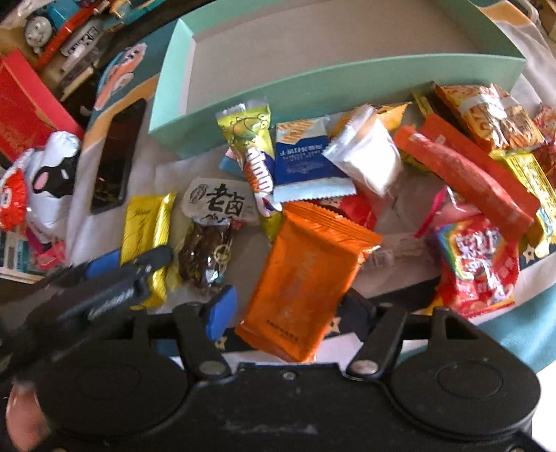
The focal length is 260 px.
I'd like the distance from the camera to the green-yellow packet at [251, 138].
I'd estimate 17.2 centimeters.
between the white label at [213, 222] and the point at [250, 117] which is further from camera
The white label at [213, 222] is more distant.
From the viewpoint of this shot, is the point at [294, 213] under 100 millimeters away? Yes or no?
no
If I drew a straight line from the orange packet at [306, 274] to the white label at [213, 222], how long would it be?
Estimated: 8.9 centimeters.
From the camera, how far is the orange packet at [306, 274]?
16.2 centimeters or so.
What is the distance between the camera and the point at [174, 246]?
It's roughly 22.5 centimeters from the lens.
